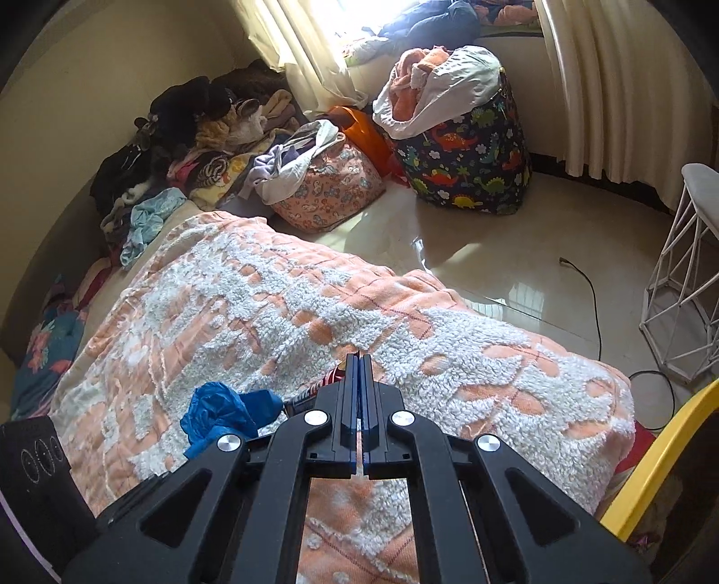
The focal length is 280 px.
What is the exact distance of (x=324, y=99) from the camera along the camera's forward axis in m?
1.217

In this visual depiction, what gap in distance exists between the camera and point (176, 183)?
3.885 ft

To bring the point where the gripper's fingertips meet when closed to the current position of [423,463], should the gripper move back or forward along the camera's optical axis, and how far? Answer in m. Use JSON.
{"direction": "back", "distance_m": 0.070}

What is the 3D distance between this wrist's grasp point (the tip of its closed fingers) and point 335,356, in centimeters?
6.2

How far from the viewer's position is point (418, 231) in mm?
1032

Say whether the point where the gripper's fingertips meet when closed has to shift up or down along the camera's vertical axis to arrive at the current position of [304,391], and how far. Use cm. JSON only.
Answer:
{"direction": "down", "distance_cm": 3.0}

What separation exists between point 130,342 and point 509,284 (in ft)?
3.069

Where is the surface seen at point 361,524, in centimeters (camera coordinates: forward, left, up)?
(10.9, -0.2, -12.2)

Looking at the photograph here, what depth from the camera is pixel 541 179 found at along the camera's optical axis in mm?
915

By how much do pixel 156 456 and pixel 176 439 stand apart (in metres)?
0.036

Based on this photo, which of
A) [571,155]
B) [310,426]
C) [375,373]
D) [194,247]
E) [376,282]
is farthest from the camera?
[571,155]

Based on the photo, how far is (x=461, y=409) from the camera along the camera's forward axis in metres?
0.134

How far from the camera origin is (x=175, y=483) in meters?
0.046

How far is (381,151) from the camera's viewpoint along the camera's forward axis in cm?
128.6

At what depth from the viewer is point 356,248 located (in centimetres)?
111.7

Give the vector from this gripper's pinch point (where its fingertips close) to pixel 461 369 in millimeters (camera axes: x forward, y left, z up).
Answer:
(20, -60, -7)

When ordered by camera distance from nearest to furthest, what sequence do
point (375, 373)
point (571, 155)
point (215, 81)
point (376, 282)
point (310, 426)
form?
point (310, 426), point (375, 373), point (376, 282), point (571, 155), point (215, 81)

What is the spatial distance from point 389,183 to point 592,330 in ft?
3.792

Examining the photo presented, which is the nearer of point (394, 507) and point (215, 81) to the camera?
point (394, 507)

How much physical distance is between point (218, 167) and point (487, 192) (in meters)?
1.313

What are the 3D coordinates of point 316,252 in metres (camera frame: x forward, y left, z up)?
(0.309, 0.047, 0.048)

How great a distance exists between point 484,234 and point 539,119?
556mm

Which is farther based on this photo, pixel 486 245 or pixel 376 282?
pixel 486 245

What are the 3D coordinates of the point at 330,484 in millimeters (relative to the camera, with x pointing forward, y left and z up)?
(129, 15, -107)

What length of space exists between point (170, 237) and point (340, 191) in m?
0.791

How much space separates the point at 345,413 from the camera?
8.5 centimetres
